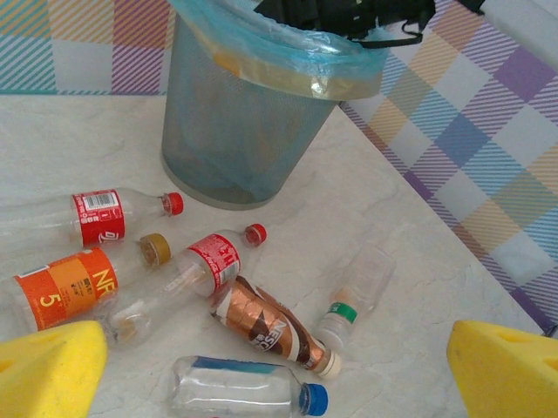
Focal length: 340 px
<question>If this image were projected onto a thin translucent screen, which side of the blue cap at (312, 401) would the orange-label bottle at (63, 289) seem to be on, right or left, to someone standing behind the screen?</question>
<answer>Right.</answer>
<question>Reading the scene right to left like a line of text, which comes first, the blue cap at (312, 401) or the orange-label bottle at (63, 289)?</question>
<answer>The blue cap.</answer>
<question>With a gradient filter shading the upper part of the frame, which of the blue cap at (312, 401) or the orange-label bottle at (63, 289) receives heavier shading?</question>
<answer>The orange-label bottle.</answer>
